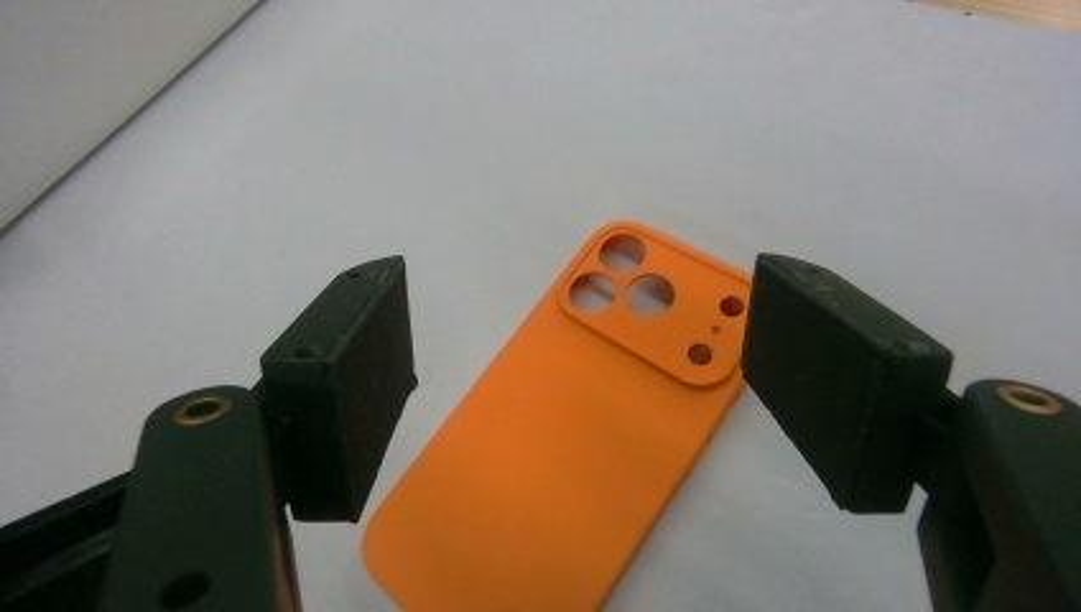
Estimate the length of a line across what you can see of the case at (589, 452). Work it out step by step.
True span ≈ 7.4 cm
Edges: (480, 379), (666, 503)
Span in pixels = √((666 − 480)² + (503 − 379)²) = 224 px
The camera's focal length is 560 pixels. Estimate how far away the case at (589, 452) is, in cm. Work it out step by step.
Depth = focal length × true span ÷ span in pixels = 560 × 7.4 ÷ 224 = 18.5 cm
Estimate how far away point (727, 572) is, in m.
0.160
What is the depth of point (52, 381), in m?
0.255
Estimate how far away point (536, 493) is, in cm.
17.6
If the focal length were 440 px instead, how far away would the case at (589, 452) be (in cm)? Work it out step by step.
Depth = focal length × true span ÷ span in pixels = 440 × 7.4 ÷ 224 = 14.5 cm
